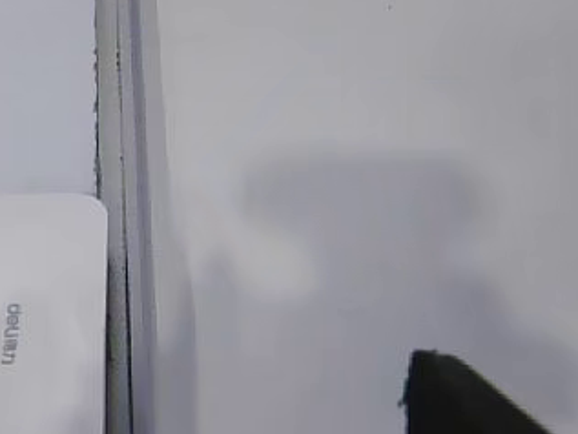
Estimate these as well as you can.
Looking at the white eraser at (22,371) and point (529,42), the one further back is point (529,42).
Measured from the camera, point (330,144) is 16 inches away.
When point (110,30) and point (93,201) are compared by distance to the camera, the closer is point (93,201).
